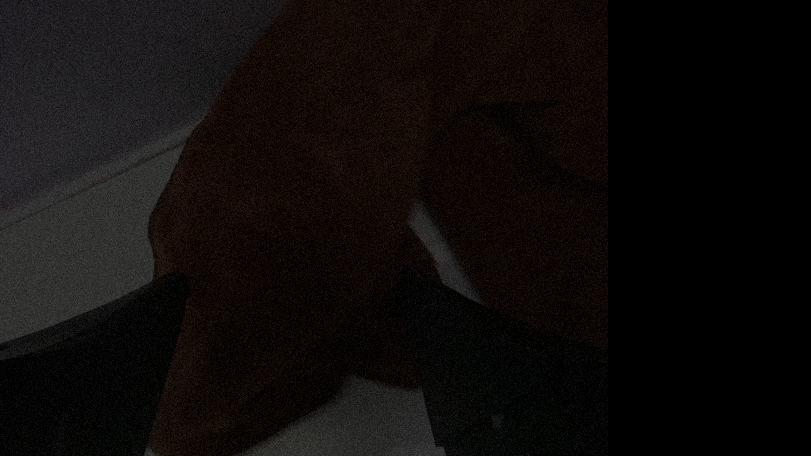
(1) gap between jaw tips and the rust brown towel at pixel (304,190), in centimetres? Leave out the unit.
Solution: 3.5
